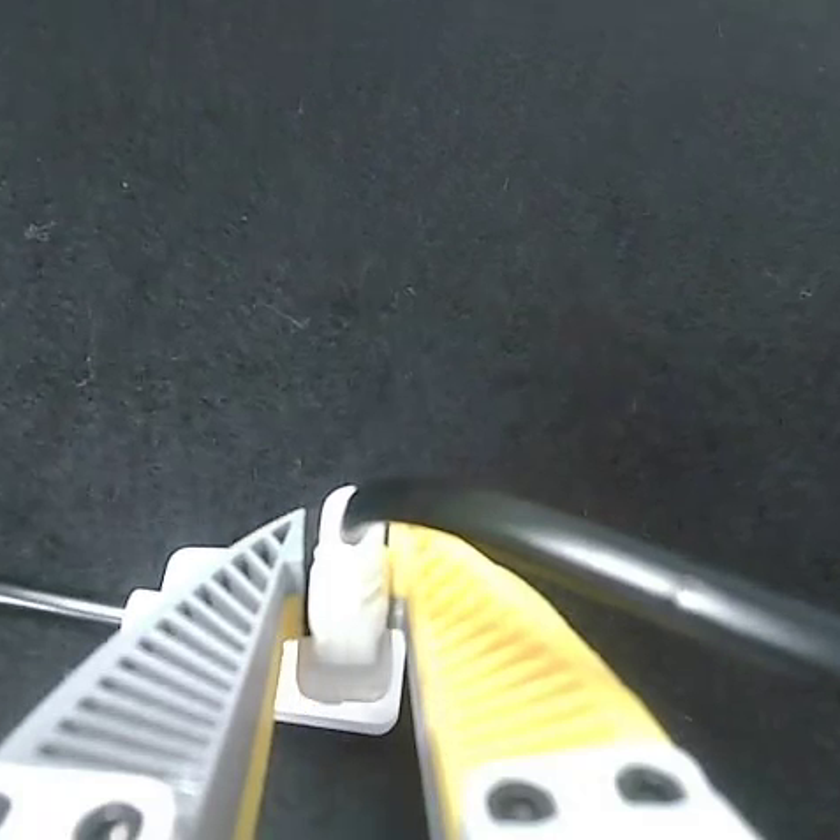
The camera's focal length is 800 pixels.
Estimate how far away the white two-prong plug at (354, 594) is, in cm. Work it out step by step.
Physical span ≈ 1.2 cm
Endpoints: (307, 593), (388, 595)
Apparent span = √((388 − 307)² + (595 − 593)²) = 81 px
Depth = focal length × physical span ÷ apparent span = 800 × 1.2 ÷ 81 = 11.9 cm
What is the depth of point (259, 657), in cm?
9.9
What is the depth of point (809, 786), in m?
0.172
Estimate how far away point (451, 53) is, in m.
0.253
